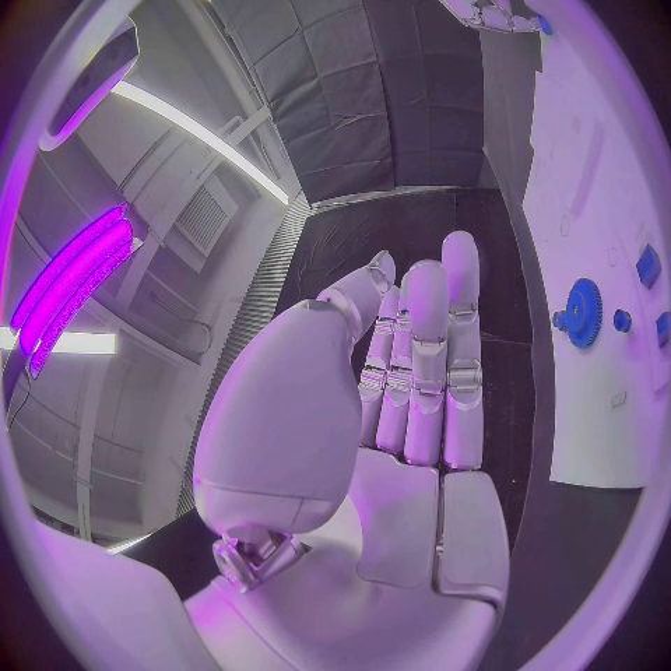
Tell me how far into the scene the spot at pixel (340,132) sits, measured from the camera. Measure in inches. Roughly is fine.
39 inches.
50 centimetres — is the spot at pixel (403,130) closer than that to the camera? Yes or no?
No.
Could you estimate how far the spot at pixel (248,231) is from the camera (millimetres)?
1798 millimetres.
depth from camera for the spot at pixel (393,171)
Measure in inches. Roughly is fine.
45 inches.
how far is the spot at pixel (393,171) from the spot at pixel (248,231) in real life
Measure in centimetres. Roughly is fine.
153 centimetres.
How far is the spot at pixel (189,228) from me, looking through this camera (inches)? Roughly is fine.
51 inches.
